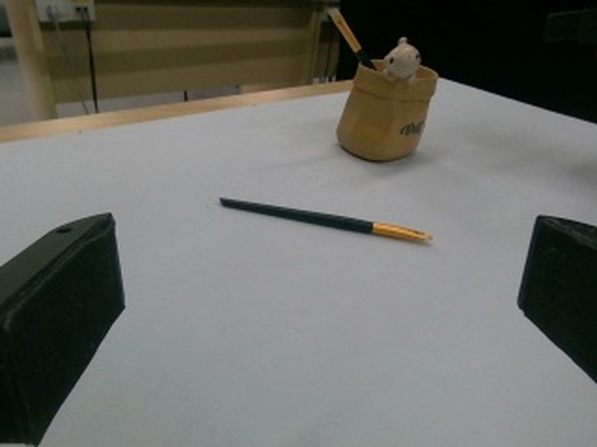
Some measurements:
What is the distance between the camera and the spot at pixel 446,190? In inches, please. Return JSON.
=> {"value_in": 13.9}
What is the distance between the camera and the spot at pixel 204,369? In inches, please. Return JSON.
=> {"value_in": 6.9}
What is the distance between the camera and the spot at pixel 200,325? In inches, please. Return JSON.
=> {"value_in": 7.7}
